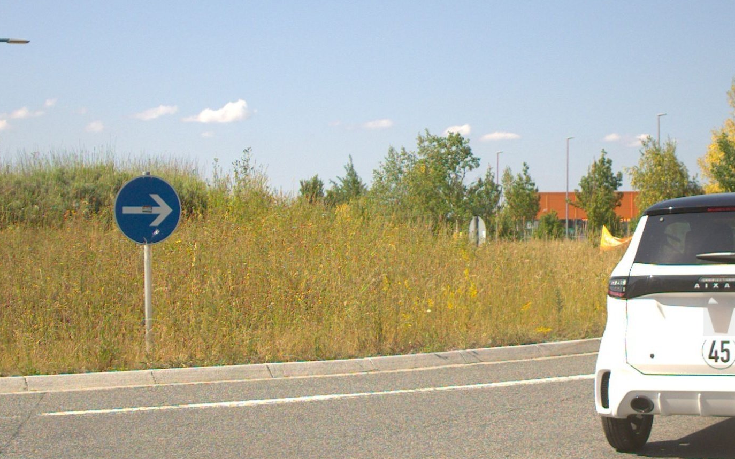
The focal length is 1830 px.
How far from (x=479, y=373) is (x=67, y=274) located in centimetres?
502

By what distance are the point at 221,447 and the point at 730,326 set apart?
3131 mm

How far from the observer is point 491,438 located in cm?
1120

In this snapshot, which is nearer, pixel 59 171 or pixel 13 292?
pixel 13 292

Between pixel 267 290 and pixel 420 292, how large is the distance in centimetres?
205

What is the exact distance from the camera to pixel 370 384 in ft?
46.8

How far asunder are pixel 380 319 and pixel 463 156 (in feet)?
199

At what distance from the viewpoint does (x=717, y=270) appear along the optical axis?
9.61 meters

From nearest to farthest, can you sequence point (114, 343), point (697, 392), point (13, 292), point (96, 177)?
point (697, 392) < point (114, 343) < point (13, 292) < point (96, 177)

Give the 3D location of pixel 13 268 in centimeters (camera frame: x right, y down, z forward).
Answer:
(-353, 39, 1821)

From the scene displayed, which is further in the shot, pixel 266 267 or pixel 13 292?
pixel 266 267

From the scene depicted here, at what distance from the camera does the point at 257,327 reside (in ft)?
57.2

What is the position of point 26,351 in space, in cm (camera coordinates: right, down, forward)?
(-272, 97, 1456)

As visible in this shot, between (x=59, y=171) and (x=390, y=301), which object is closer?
(x=390, y=301)

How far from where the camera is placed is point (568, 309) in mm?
18367

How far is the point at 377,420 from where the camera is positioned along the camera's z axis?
12035mm

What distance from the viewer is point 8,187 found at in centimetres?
2183

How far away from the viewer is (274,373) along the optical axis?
1462cm

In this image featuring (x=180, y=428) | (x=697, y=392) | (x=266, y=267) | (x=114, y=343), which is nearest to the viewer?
(x=697, y=392)

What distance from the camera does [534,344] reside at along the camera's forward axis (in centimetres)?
1683

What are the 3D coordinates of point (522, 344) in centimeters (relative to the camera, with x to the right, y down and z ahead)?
(141, 104, 1679)

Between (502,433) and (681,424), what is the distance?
1.95 metres

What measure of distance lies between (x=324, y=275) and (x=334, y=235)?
341 cm
